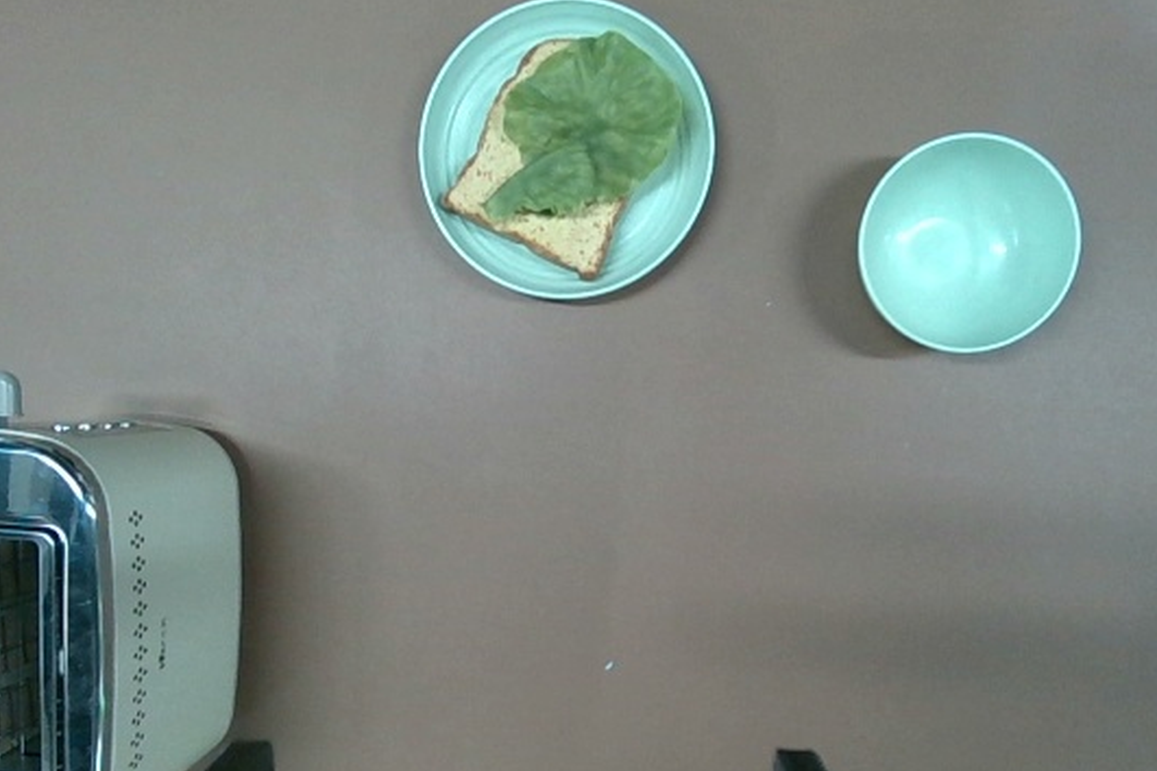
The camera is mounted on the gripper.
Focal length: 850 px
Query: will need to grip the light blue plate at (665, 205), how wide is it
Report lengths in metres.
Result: For the light blue plate at (665, 205), the width is 0.198 metres.
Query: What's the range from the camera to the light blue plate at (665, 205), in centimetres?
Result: The light blue plate at (665, 205) sits 57.7 centimetres from the camera.
